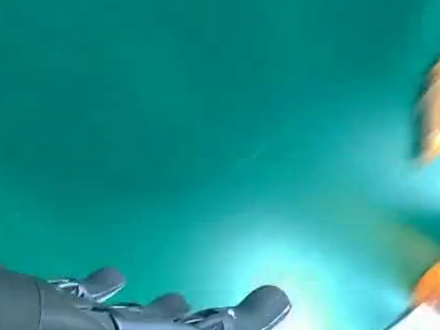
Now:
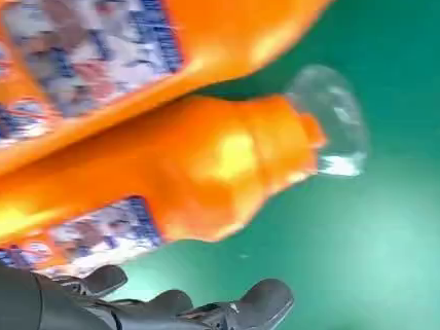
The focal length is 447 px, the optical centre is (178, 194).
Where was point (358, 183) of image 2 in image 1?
hidden
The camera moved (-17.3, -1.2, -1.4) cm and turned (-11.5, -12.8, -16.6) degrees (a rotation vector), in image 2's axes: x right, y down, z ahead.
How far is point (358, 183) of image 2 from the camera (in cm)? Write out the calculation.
In image 1: hidden, so can't triangulate
Depth ≈ 32.7 cm
